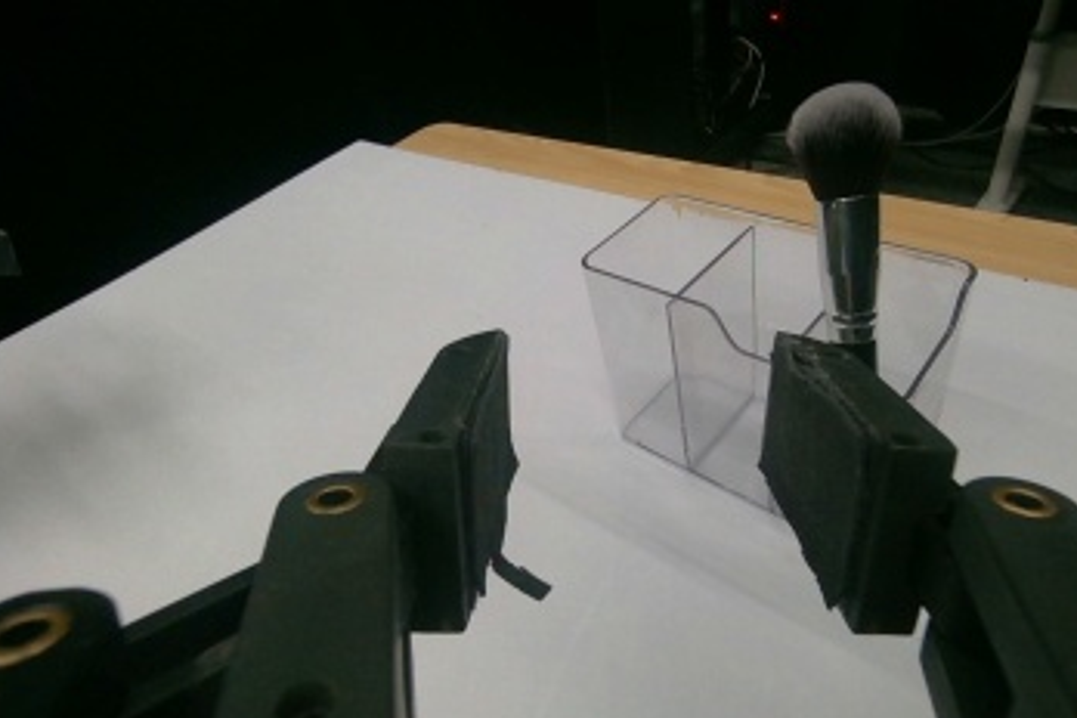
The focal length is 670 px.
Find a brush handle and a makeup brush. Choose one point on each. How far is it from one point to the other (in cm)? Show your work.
Brush handle: at (849, 215), depth ≈ 22.5 cm
Makeup brush: at (846, 128), depth ≈ 21.4 cm
Gap across the image ≈ 2.6 cm
Depth gap = 22.5 − 21.4 = 1.1 cm
Total distance = √(gap across the image² + depth gap²) = √(2.6² + 1.1²) = 2.8 cm
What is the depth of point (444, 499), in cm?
7.6
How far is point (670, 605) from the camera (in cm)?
26.2
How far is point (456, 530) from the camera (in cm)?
7.7
